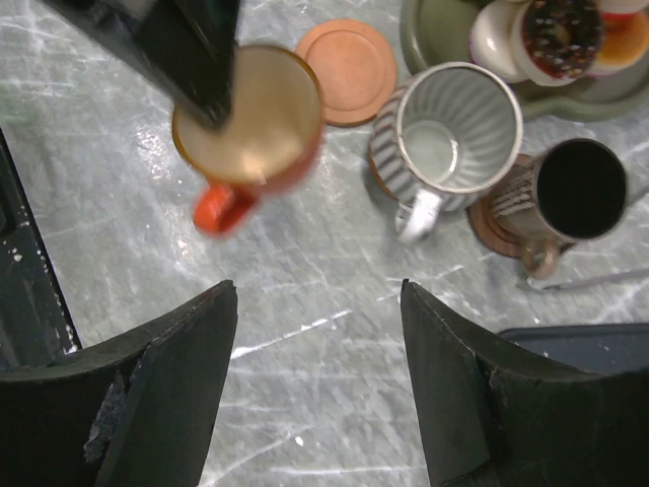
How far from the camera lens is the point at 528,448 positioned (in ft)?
0.186

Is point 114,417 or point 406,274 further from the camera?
point 406,274

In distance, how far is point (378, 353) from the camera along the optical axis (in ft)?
1.097

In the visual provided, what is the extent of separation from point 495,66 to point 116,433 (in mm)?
351

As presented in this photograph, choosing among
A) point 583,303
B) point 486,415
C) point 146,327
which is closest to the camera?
point 486,415

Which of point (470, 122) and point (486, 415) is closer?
point (486, 415)

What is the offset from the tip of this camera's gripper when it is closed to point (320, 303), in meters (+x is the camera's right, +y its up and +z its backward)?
(-0.004, -0.033, -0.183)

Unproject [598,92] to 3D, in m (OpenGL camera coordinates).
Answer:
(0.235, 0.131, -0.348)

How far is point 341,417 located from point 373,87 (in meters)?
0.277

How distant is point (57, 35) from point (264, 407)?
0.348 metres

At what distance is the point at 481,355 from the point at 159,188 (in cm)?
30.6

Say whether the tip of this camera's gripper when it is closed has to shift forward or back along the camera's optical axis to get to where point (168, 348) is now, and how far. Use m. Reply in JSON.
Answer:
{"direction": "back", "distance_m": 0.059}

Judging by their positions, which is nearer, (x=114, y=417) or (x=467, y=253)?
(x=114, y=417)

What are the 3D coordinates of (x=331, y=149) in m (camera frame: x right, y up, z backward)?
(-0.001, 0.077, -0.337)

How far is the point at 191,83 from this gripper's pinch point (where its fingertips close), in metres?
0.094

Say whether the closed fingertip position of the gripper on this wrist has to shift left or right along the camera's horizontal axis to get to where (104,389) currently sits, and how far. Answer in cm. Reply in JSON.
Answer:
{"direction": "left", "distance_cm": 3.2}

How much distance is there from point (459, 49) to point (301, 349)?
29.0cm

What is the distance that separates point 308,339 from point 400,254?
10.4 centimetres

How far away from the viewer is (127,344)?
87mm

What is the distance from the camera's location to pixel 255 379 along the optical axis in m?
0.325

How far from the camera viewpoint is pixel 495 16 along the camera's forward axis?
12.38 inches

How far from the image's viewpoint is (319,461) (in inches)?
12.88

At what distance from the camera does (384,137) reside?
274 millimetres

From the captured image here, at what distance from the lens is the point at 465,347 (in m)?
0.085

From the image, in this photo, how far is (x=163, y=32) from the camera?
0.134 meters

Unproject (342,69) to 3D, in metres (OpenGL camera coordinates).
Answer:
(0.008, 0.144, -0.335)

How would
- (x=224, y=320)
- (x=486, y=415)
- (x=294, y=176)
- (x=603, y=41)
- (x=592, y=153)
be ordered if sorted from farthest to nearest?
(x=603, y=41), (x=592, y=153), (x=294, y=176), (x=224, y=320), (x=486, y=415)
